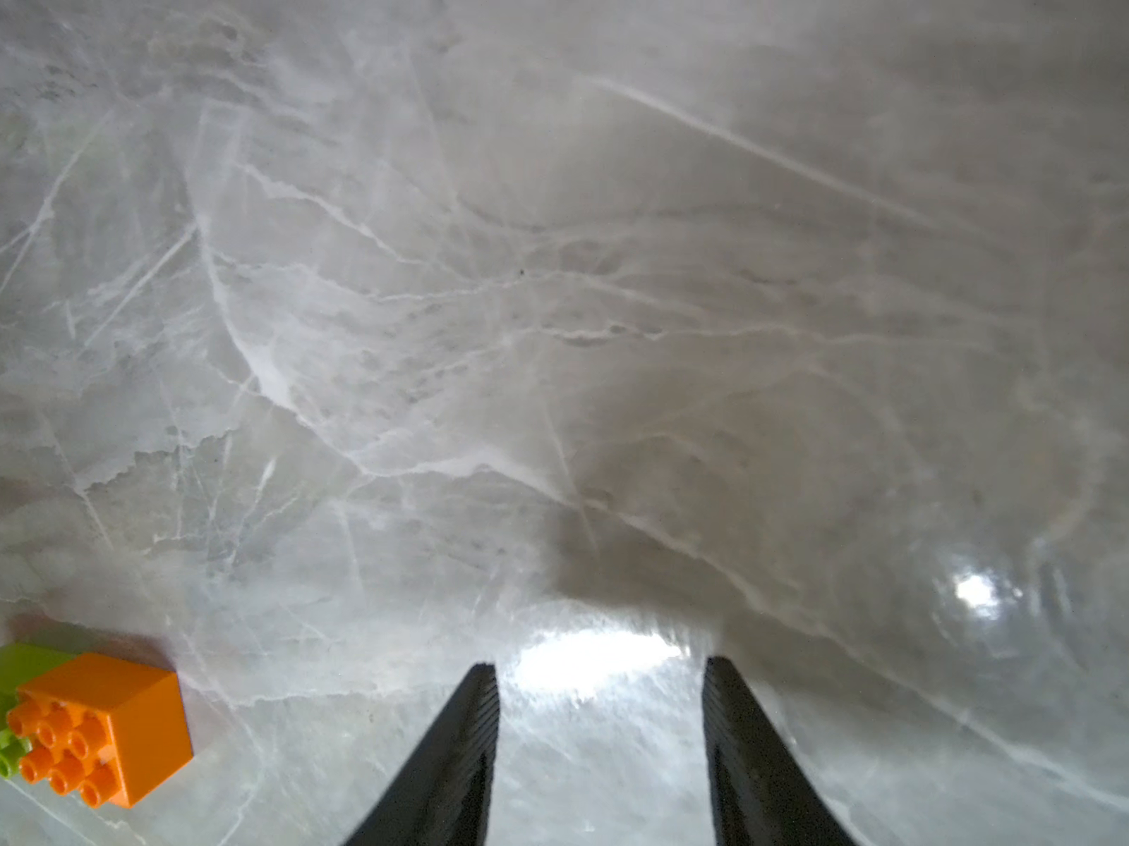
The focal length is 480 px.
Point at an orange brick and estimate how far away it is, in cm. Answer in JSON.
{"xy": [99, 712], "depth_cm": 14.6}
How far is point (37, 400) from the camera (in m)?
0.161
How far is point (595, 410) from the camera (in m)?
0.102
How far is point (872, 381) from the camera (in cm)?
8.6
